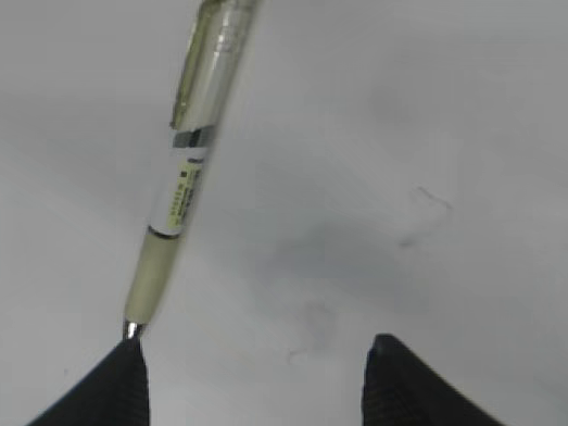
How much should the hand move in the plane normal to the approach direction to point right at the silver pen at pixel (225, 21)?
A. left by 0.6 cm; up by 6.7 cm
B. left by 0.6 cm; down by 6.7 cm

A. left by 0.6 cm; up by 6.7 cm

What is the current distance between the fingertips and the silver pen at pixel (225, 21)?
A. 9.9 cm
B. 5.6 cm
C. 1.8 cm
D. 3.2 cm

A. 9.9 cm

